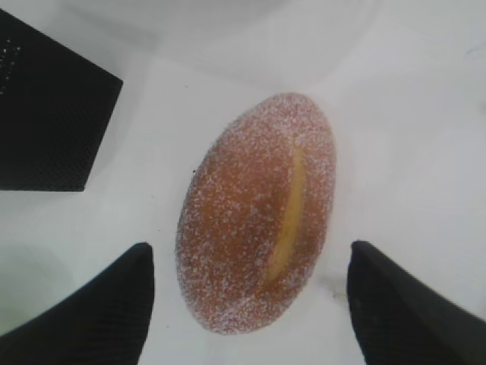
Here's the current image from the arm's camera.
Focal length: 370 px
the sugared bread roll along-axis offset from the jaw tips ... 0.022 m
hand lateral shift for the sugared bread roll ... 0.001 m right
